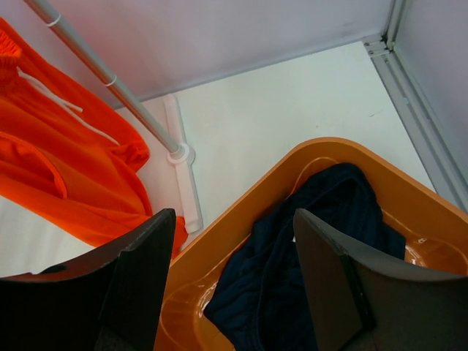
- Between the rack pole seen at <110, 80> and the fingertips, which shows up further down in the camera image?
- The fingertips are further down in the camera image.
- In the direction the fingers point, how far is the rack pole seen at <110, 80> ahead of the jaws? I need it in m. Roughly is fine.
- 0.30 metres.
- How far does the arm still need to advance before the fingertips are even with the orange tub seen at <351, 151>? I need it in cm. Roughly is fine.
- About 20 centimetres along the axis.
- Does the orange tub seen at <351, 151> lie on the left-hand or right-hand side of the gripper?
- From what I can see, right.
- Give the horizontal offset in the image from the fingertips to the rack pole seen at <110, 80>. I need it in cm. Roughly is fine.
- 19 centimetres left.
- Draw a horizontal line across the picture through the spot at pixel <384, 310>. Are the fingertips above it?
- Yes.
